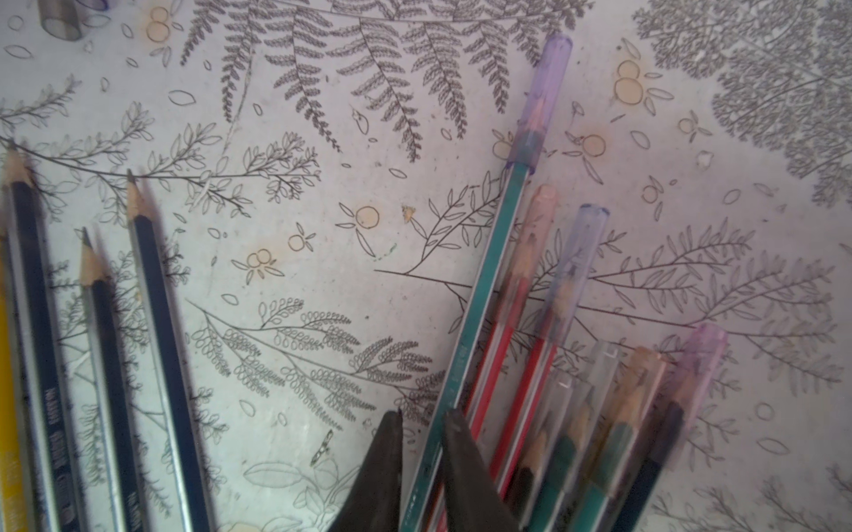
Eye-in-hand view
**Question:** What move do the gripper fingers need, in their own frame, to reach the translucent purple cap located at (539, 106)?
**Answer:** right: 43 mm, up: 86 mm and forward: 61 mm

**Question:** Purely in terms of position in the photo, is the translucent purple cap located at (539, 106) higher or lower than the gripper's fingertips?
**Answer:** higher

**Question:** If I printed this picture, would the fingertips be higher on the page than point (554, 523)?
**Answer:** yes

